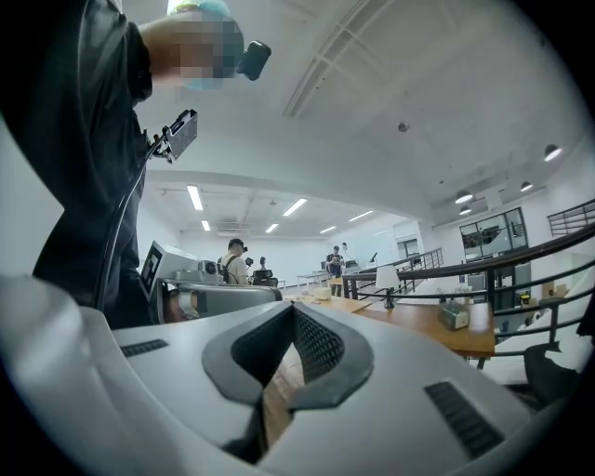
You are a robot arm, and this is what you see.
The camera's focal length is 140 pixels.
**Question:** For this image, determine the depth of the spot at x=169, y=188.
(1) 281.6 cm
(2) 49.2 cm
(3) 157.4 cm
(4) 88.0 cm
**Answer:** 1

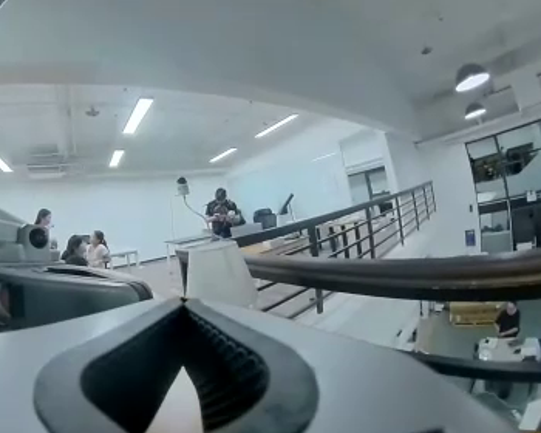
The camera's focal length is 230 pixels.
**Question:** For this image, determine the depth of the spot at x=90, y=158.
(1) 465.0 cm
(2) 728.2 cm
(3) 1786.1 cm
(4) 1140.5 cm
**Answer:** 1

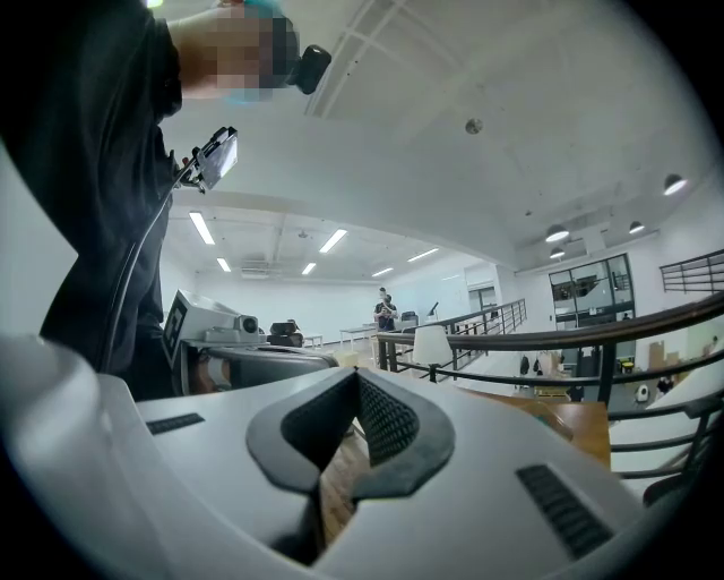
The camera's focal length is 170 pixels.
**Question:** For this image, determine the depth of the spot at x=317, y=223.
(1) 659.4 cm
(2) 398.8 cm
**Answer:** 2

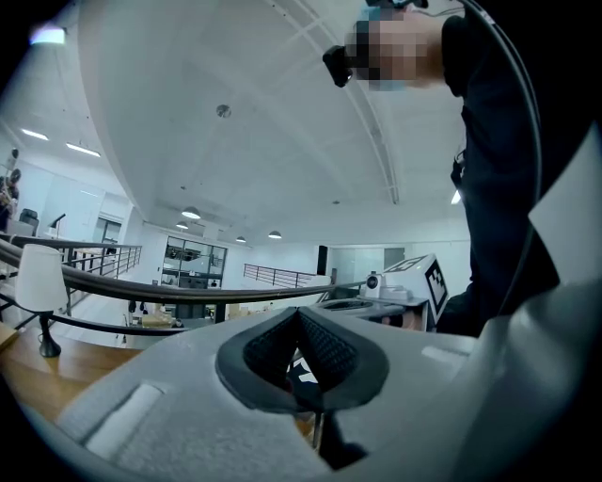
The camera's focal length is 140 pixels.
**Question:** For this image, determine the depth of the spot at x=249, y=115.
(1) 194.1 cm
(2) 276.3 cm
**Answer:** 1

